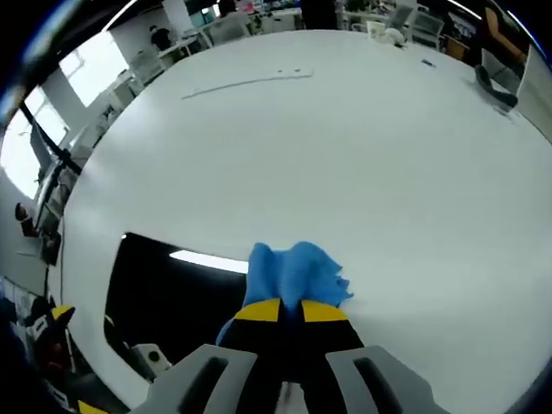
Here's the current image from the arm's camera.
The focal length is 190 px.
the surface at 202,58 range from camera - 56.2 centimetres.
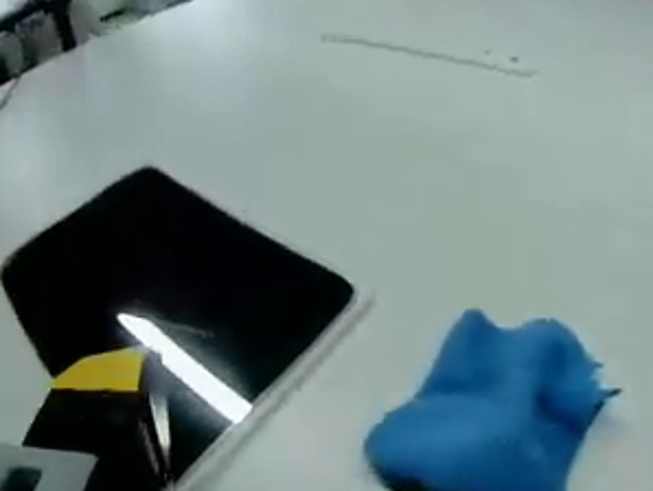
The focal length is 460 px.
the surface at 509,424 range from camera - 14.9 centimetres.
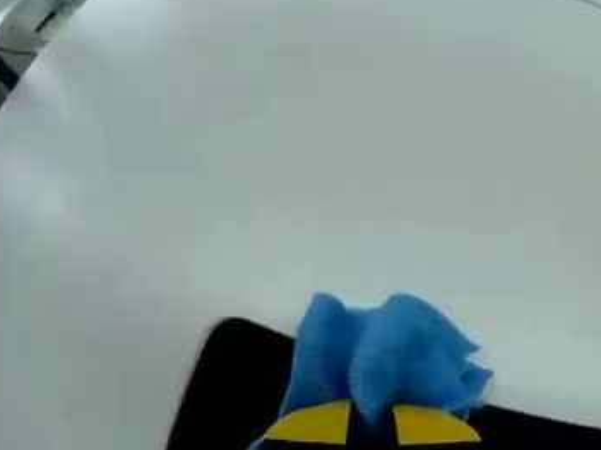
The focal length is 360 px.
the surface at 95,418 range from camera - 15.7 centimetres.
